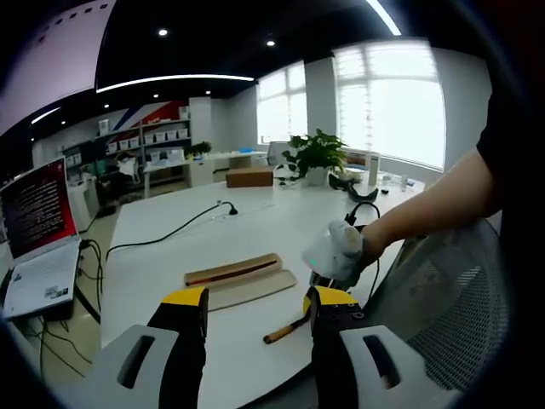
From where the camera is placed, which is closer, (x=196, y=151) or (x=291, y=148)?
(x=291, y=148)

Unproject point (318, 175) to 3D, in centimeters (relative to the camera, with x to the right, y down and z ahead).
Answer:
(32.9, -19.0, 107.2)

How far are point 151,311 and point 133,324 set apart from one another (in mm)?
56

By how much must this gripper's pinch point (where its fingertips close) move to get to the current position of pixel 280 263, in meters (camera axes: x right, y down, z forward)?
(0.040, 0.090, 0.296)

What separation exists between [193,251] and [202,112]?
539.5cm

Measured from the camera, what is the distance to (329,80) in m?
2.202

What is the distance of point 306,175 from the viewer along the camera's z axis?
110.8 cm

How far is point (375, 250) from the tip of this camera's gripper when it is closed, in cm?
19.3

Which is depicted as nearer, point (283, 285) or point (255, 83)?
point (283, 285)

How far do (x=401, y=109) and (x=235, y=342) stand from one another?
260.9cm

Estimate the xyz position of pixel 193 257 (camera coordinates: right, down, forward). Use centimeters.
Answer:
(-20.2, 14.7, 46.6)

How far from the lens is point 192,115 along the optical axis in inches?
180.95

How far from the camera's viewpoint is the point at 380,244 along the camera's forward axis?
0.220 m

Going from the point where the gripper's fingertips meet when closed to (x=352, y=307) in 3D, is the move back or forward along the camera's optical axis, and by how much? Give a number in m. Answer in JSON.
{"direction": "back", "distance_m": 0.046}

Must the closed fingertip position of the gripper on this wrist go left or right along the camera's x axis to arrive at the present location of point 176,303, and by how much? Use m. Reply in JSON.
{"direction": "left", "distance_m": 0.046}

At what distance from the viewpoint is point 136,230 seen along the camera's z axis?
60.9cm

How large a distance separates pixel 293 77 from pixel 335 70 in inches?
40.48

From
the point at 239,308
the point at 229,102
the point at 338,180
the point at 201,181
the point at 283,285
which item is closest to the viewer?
the point at 239,308

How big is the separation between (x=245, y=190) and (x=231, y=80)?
474.2 centimetres

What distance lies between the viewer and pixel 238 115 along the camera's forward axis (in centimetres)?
478.6

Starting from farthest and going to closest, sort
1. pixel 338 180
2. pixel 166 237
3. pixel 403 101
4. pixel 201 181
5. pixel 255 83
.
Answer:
pixel 255 83 → pixel 201 181 → pixel 403 101 → pixel 338 180 → pixel 166 237

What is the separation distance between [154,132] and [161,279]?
17.911 ft

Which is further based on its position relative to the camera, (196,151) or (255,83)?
(255,83)

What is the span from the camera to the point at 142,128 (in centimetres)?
406.4

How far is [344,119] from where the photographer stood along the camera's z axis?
2.293 m

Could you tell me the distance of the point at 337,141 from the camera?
39.61 inches

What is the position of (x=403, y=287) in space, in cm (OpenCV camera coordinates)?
(27.2, 16.1, 24.7)
